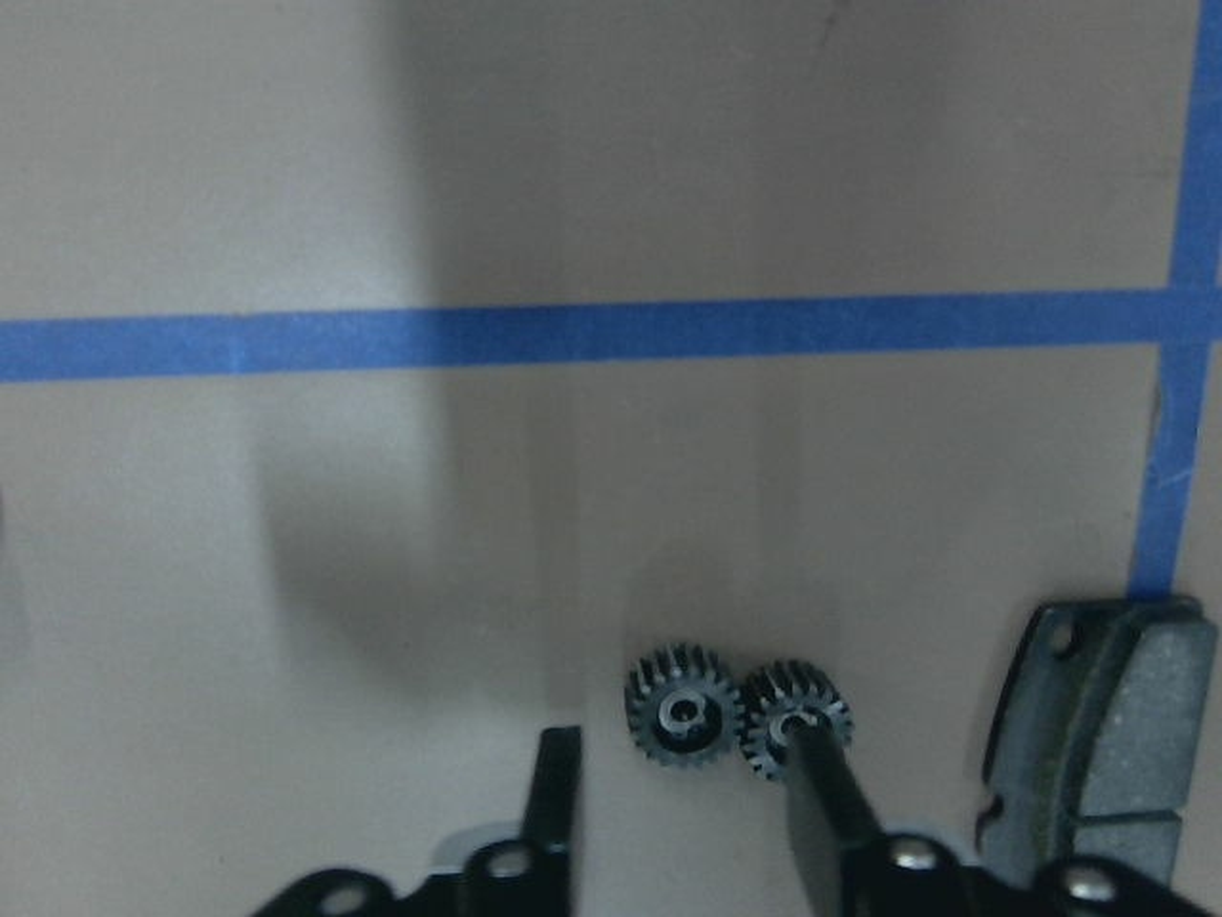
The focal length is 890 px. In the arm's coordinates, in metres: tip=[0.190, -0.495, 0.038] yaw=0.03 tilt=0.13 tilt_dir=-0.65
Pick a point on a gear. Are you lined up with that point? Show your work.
Gear: pixel (680, 696)
Where the gripper would land: (666, 720)
Error right in the picture ≈ 0.003 m
Error up in the picture ≈ 0.005 m
Picture right, in the arm's axes = (cos(yaw), sin(yaw)) = (cos(0.03), sin(0.03)) = (1.000, 0.030)
Picture up, in the arm's axes = (-sin(yaw), cos(yaw)) = (-0.030, 1.000)
Move = error right × picture right + error up × picture up = 0.003 × (1.000, 0.030) + 0.005 × (-0.030, 1.000) = (0.003, 0.005) m
Goal = tip + move = (0.190, -0.495) + (0.003, 0.005) = (0.193, -0.490) m
Distance to move = √(0.003² + 0.005²) = 0.006 m
Lined up (within 0.02 m)? 0.006 < 0.02, so yes
